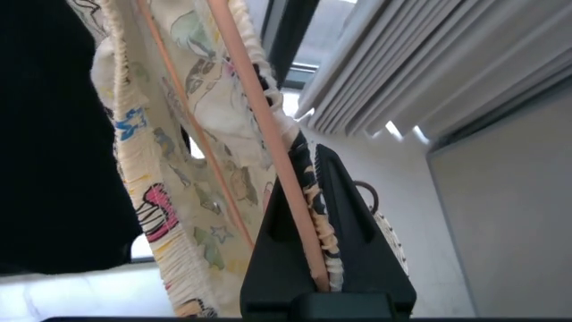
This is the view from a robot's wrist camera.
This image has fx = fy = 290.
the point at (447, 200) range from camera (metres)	1.46
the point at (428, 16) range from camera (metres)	0.85
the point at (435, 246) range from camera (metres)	1.37
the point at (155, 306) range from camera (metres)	0.98
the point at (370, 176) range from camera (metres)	1.42
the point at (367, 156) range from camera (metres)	1.46
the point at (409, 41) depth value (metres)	0.93
